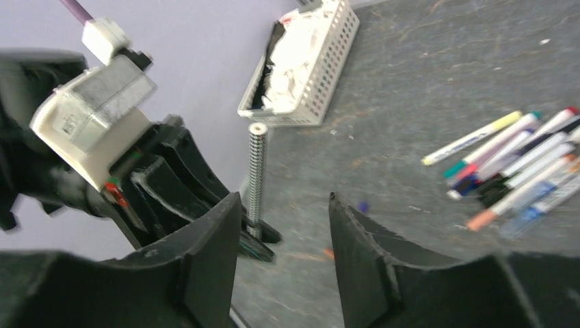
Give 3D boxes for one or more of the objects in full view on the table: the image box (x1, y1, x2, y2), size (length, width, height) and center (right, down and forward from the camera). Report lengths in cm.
blue marker: [446, 128, 535, 187]; [10.5, 1.4, 1.7]; [24.0, -0.3, 35.2] cm

